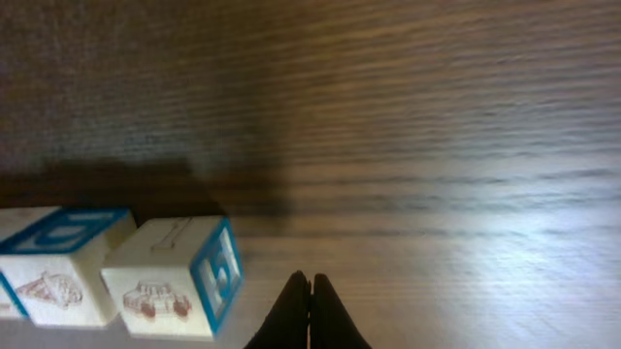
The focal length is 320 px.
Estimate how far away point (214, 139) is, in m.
0.105
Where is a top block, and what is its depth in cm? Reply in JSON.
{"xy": [171, 272], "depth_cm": 9.1}
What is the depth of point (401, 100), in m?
0.092
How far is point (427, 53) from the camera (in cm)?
8.6
